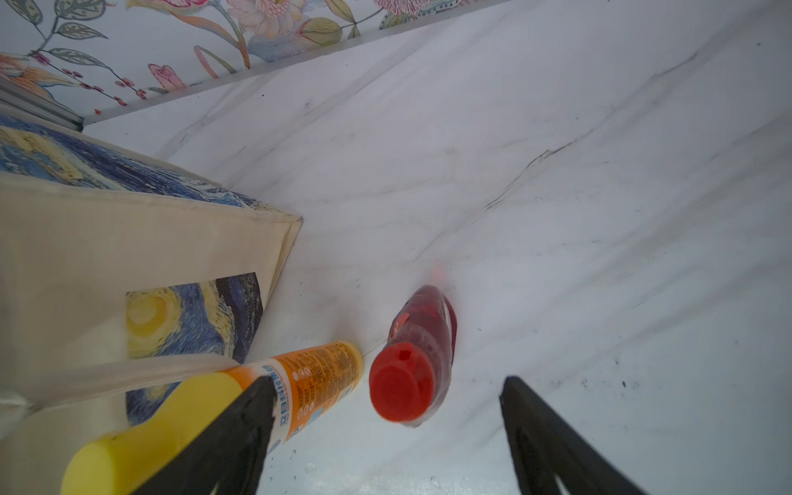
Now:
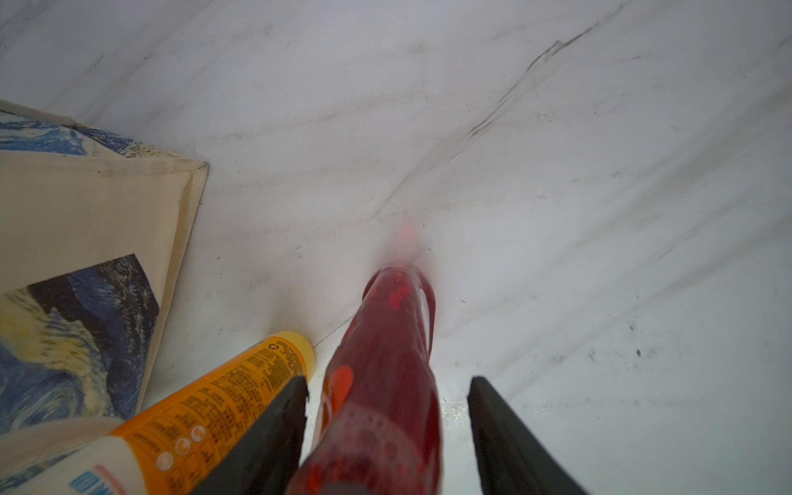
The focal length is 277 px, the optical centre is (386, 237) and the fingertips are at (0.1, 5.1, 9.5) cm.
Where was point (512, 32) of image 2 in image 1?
[516, 143]
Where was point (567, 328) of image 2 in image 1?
[563, 357]
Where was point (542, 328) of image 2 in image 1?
[542, 356]
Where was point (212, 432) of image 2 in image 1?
[312, 374]
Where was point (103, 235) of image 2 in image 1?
[246, 257]
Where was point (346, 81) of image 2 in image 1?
[400, 169]
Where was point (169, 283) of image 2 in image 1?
[268, 297]
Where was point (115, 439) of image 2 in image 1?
[272, 359]
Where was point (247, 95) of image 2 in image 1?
[334, 175]
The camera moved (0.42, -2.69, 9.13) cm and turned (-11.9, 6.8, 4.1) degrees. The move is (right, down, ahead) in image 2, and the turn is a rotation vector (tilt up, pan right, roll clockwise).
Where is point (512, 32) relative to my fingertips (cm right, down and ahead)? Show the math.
Match in image 1: (516, 143)
Lens distortion: small, but non-square pixels can throw off triangulation
Estimated depth ≈ 21.9 cm
Right of the camera ≈ 10.0 cm
Down from the camera ≈ -15.1 cm
Offset = (right, down, depth) − fingertips = (10.0, -15.1, 21.9) − (0.1, 5.1, 9.5) = (9.9, -20.2, 12.4) cm
Between the fingers? no
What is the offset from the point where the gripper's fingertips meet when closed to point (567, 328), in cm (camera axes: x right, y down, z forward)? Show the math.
Match in image 1: (563, 357)
Lens distortion: small
With the camera's turn undone = (563, 357) rotated by (11.9, -6.8, -4.1) degrees = (516, 278)
Shift in x = 516 − 567 = -51 px
Pixels from centre = 516 − 386 = 130 px
Depth = (focal length × move right − pixels from centre × move ahead) ÷ shift = (277 × 0.42 − 130 × 9.13) ÷ (-51) = (116.34 − 1186.9) ÷ (-51) = -1070.56 ÷ (-51) = 21.0 cm
Right of the camera ≈ 13.8 cm
Down from the camera ≈ 6.4 cm
Offset = (right, down, depth) − fingertips = (13.8, 6.4, 21.0) − (0.1, 5.1, 9.5) = (13.7, 1.3, 11.5) cm
Between the fingers? no
